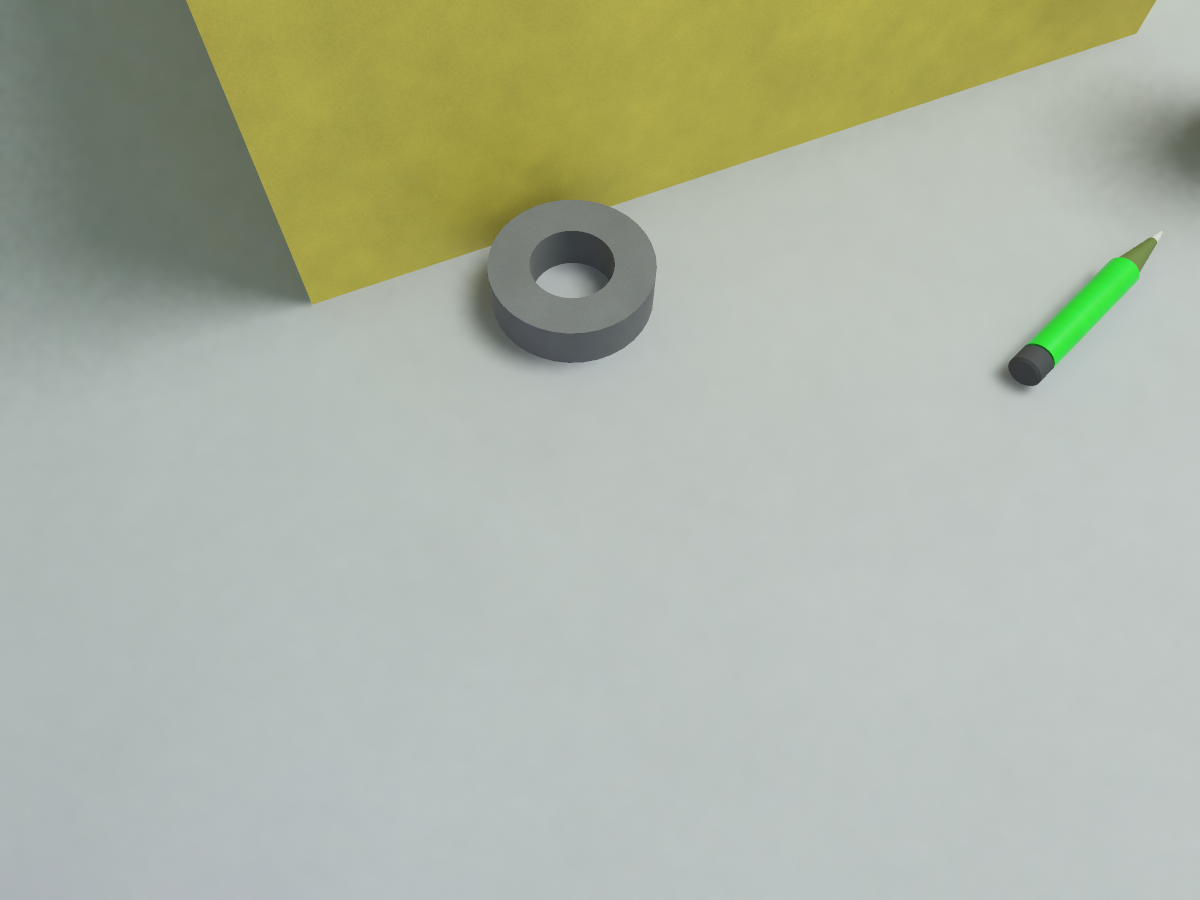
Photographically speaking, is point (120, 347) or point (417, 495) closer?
point (417, 495)

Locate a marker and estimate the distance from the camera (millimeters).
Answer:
[1080, 315], 353 millimeters

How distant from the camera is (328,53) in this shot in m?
0.280

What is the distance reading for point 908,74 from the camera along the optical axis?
0.402 m

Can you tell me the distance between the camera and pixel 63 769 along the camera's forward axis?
284 mm

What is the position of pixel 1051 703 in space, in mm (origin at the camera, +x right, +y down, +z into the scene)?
(142, 80, 298)

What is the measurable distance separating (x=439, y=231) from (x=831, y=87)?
17.1 cm

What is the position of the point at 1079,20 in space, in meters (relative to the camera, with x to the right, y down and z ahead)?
(0.213, -0.191, 0.421)

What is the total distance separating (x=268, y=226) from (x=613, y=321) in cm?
15.2

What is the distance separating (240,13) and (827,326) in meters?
0.226

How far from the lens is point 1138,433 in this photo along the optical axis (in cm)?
34.5

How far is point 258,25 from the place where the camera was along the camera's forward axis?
26.4 cm

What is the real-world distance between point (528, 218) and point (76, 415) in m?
0.180

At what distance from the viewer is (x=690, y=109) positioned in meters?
0.364

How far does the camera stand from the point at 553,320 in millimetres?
341

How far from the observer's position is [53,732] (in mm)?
289

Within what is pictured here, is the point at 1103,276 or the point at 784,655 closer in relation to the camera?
the point at 784,655

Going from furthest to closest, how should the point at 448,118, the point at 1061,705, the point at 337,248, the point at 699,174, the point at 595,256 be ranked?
1. the point at 699,174
2. the point at 595,256
3. the point at 337,248
4. the point at 448,118
5. the point at 1061,705
